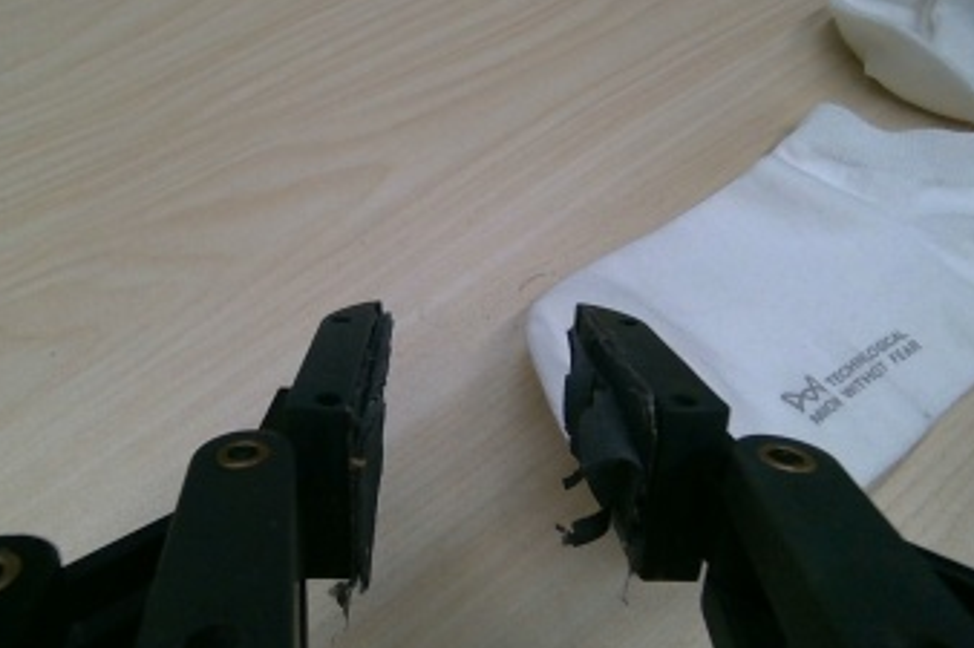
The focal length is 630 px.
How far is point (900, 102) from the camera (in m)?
0.21
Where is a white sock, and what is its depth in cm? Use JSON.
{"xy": [837, 289], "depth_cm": 17.3}
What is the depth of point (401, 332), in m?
0.17
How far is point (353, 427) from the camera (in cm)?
7.6
